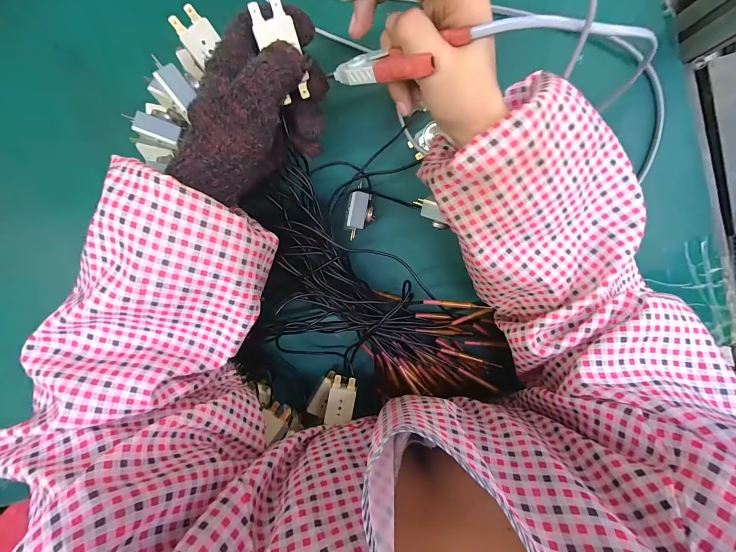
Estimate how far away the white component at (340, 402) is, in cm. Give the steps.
Edge pixels: (339, 375), (330, 425)
Actual span ≈ 5.3 cm
Apparent span = √((339 − 330)² + (425 − 375)²) = 51 px
Focal length ≈ 320 px
Depth = focal length × actual span ÷ apparent span = 320 × 5.3 ÷ 51 = 33.3 cm
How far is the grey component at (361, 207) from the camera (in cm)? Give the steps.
Edge pixels: (361, 182), (352, 240)
Actual span ≈ 6.0 cm
Apparent span = √((361 − 352)² + (240 − 182)²) = 59 px
Depth = focal length × actual span ÷ apparent span = 320 × 6.0 ÷ 59 = 32.5 cm
